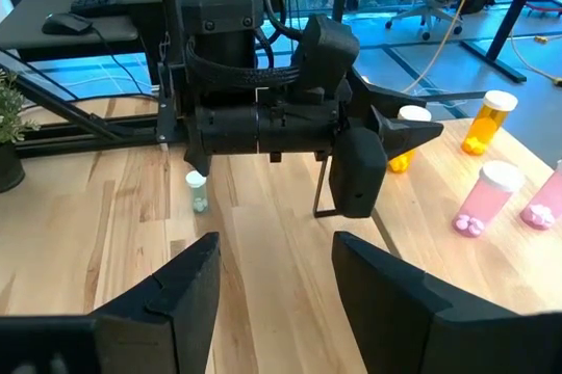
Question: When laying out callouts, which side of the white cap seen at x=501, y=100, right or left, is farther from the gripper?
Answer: Right

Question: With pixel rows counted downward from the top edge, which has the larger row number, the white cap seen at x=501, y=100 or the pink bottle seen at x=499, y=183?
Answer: The pink bottle

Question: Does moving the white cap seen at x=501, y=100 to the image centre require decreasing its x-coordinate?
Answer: Yes

